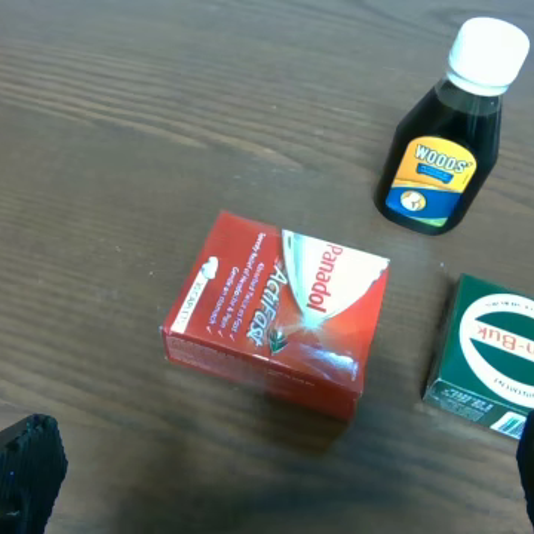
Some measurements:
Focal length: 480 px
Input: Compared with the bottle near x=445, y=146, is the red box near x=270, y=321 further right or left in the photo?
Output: left
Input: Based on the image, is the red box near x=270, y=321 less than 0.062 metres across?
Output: No.
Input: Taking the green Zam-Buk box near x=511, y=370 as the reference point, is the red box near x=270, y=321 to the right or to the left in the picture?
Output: left
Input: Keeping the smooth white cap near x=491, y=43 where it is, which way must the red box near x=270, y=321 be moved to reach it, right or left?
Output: right
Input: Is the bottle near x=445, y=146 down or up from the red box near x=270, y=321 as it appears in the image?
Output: up
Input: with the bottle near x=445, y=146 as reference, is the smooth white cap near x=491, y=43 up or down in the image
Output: up
